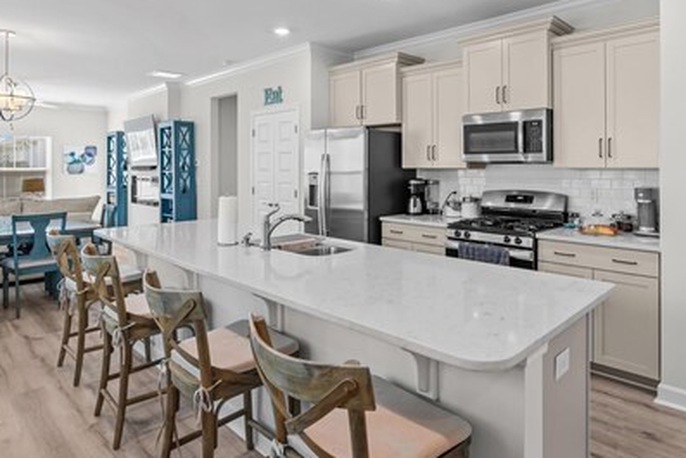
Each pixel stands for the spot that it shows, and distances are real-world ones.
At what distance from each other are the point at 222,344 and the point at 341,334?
540 millimetres

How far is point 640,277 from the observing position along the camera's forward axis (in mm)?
2848

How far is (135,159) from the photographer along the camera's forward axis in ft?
28.5

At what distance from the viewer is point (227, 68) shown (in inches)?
251

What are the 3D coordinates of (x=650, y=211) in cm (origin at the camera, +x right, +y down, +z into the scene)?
(215, -13, 316)

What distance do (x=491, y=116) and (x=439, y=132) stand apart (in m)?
0.62

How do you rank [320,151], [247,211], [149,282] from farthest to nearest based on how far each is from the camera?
[247,211] > [320,151] > [149,282]

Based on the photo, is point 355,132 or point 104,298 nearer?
point 104,298

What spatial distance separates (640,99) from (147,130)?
7.36 meters

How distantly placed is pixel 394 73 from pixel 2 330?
165 inches

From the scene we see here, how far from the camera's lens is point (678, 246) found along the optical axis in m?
2.65

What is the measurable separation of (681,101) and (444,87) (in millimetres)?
2013

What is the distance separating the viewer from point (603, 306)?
121 inches

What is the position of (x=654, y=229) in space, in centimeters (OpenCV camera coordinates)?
(217, -1, 316)

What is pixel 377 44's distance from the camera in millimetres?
5017

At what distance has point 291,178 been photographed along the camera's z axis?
5529 millimetres

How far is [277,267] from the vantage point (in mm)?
2269

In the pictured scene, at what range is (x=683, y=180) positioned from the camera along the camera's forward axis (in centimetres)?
259

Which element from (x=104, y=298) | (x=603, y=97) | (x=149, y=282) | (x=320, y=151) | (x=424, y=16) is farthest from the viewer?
(x=320, y=151)

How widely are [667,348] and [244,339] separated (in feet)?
7.97

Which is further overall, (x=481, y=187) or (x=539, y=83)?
(x=481, y=187)

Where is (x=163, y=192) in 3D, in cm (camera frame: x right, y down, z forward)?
(-285, -63, 780)

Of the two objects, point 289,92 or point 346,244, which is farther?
point 289,92
